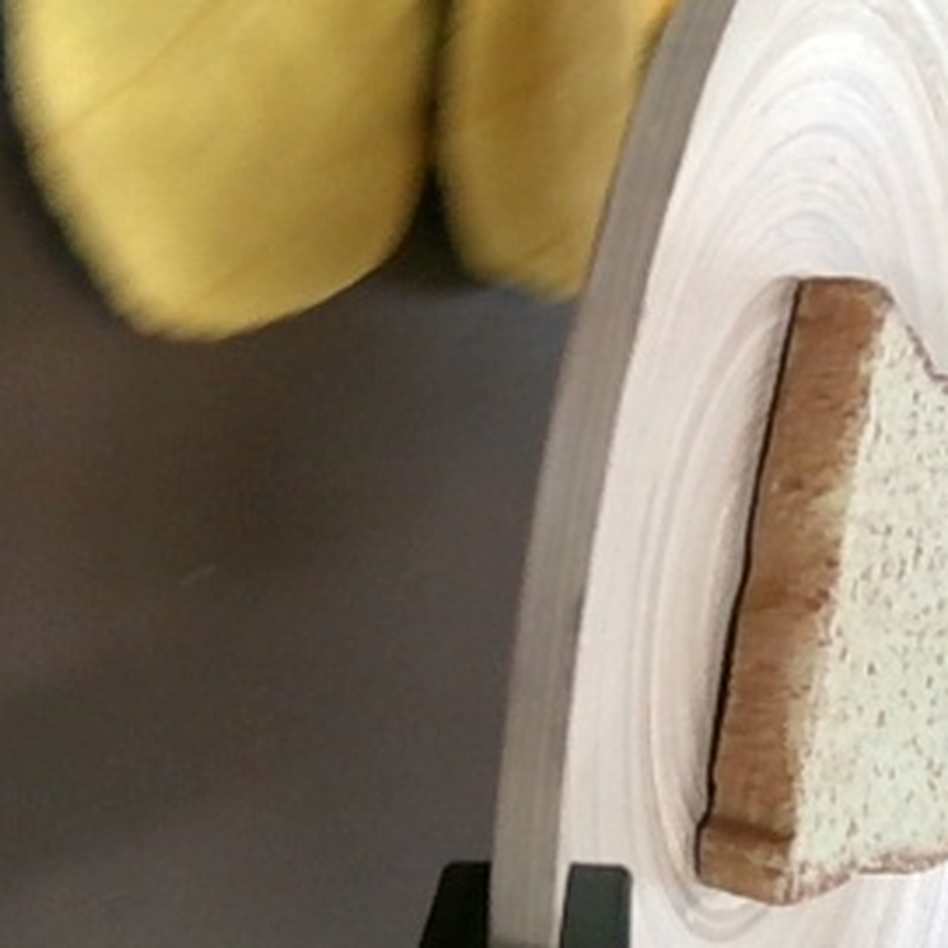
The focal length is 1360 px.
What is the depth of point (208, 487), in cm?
23.8
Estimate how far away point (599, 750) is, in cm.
20.1
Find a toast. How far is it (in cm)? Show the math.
Location: (904, 606)
Opposite edges: (843, 882), (932, 365)
Size in pixels = √((932 − 843)² + (882 − 365)²) = 525 px
Actual size ≈ 10.7 cm
Depth = focal length × actual size ÷ size in pixels = 1360 × 10.7 ÷ 525 = 27.7 cm
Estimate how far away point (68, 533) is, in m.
0.213
